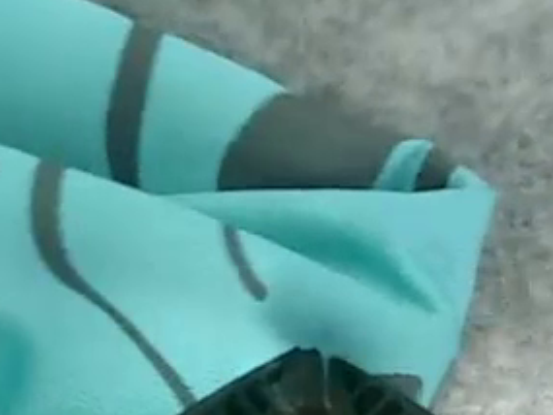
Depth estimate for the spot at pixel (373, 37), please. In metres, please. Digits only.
0.128
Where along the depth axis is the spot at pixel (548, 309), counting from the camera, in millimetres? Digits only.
139
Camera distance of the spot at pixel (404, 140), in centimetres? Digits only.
13.2
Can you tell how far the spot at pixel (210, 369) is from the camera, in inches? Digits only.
5.0
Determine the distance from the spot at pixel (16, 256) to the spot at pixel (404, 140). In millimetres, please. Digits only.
57
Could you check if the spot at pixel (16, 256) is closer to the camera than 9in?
Yes.
